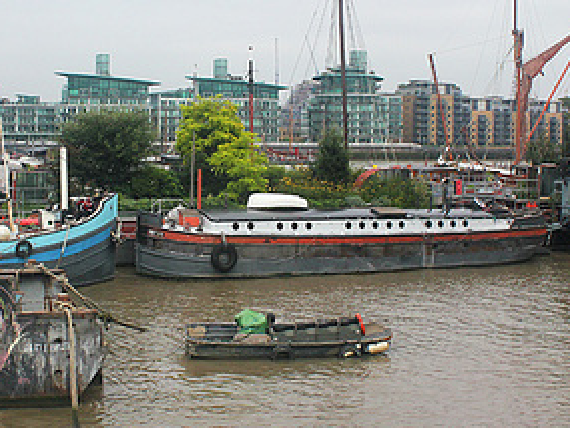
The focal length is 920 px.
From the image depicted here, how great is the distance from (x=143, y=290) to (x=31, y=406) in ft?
44.5

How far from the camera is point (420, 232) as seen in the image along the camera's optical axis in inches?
1276

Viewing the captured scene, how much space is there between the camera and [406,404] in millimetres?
15929

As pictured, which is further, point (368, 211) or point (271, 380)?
point (368, 211)

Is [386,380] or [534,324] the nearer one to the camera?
[386,380]

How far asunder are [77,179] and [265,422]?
29.0 m

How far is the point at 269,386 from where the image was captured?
1677cm

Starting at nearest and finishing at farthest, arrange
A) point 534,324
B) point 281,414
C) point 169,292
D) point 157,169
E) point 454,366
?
point 281,414 → point 454,366 → point 534,324 → point 169,292 → point 157,169

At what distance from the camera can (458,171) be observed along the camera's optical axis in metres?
53.9

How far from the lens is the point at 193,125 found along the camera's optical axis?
144ft

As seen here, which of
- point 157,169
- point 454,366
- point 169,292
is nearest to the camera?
point 454,366

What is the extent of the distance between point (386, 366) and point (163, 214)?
17971 mm

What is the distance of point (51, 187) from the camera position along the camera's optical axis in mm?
39519

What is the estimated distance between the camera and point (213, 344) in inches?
717

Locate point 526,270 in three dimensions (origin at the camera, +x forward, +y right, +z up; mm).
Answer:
(32927, 8486, -1973)

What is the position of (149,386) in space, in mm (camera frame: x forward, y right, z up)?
(16451, -2439, -3104)

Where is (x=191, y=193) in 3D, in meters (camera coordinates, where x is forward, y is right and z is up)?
(41.72, -4.26, 0.92)

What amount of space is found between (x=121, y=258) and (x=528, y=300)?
1401 centimetres

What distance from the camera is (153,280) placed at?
29.7 meters

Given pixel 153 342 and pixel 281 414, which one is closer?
pixel 281 414

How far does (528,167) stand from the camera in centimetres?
5094

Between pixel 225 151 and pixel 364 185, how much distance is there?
6806 mm

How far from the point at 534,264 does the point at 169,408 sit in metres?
22.1
